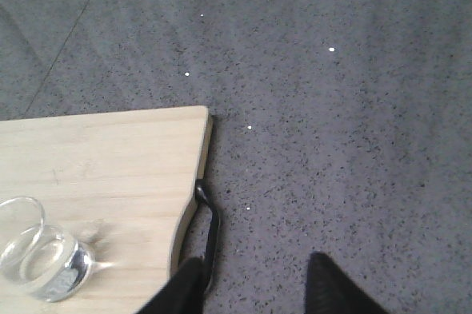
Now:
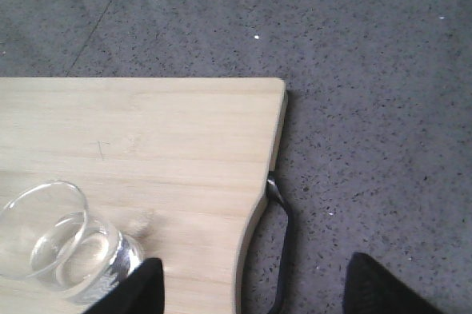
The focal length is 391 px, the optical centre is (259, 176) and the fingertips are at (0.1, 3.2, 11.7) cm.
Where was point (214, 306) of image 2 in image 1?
[153, 287]
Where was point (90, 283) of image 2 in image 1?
[50, 278]
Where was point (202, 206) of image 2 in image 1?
[142, 212]
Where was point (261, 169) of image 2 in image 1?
[189, 178]
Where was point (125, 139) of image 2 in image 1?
[76, 165]
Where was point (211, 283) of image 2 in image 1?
[150, 270]
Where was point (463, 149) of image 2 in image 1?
[345, 149]
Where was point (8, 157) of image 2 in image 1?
out of view
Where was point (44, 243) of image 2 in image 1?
[13, 248]
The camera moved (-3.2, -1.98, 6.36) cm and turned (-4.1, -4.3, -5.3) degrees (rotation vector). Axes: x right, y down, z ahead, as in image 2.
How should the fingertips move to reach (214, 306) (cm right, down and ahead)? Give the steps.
Match in image 1: (153, 287)
Lens distortion: small
With the camera's turn undone = (153, 287) rotated by (4.1, 4.3, 5.3) degrees = (177, 247)
Shift in y = 247 - 306 = -59 px
Pixels from centre = 247 - 176 = 71 px
Depth = (focal length * move down - pixels from centre * move ahead) / shift = (391 * (-1.98) - 71 * 6.36) / (-59) = (-774.18 - 451.56) / (-59) = -1225.74 / (-59) = 20.8 cm
Right of the camera = (x - centre x) * depth / focal length = (214 - 259) * 20.8 / 391 = -2.4 cm
Down from the camera = (y - centre y) * depth / focal length = (306 - 176) * 20.8 / 391 = 6.9 cm
Offset = (right, down, depth) - fingertips = (-2.4, 6.9, 20.8) - (0.1, 3.2, 11.7) = (-2.5, 3.7, 9.1) cm
Is that point where the fingertips would close? no
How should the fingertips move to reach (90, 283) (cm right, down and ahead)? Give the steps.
Match in image 1: (50, 278)
Lens distortion: small
With the camera's turn undone = (50, 278) rotated by (4.1, 4.3, 5.3) degrees = (82, 228)
Shift in y = 228 - 283 = -55 px
Pixels from centre = 228 - 176 = 52 px
Depth = (focal length * move down - pixels from centre * move ahead) / shift = (391 * (-1.98) - 52 * 6.36) / (-55) = (-774.18 - 330.72) / (-55) = -1104.9 / (-55) = 20.1 cm
Right of the camera = (x - centre x) * depth / focal length = (90 - 259) * 20.1 / 391 = -8.7 cm
Down from the camera = (y - centre y) * depth / focal length = (283 - 176) * 20.1 / 391 = 5.5 cm
Offset = (right, down, depth) - fingertips = (-8.7, 5.5, 20.1) - (0.1, 3.2, 11.7) = (-8.8, 2.3, 8.4) cm
Is that point where the fingertips would close? no
